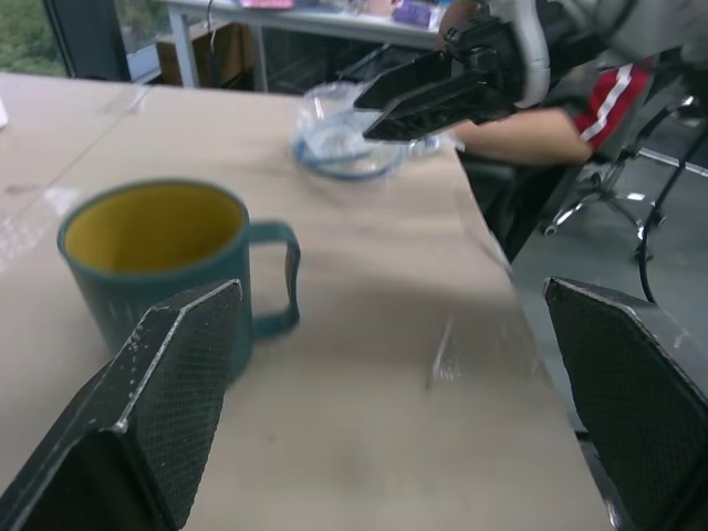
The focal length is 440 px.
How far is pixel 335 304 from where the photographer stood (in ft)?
0.952

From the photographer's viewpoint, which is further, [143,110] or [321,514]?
[143,110]

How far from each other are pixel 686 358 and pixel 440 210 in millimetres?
347

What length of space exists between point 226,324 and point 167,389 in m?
0.028

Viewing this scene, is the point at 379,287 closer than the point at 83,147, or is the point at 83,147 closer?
the point at 379,287

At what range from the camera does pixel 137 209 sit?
23.0 cm

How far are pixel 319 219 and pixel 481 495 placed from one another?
244 mm

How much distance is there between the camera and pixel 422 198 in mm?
416

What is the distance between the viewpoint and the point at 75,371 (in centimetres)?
23.8

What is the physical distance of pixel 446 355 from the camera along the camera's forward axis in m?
0.267

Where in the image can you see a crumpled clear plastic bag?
[347, 139]

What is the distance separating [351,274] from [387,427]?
0.122 m

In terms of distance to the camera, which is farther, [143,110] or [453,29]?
[143,110]

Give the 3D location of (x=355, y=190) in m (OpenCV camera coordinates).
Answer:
(0.002, -0.073, 0.418)

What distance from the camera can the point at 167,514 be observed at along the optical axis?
0.214 feet

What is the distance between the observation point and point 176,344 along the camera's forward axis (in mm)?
69

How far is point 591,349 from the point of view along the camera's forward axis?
82 millimetres

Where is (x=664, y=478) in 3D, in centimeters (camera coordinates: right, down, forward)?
(4.6, 3.1, 6.3)
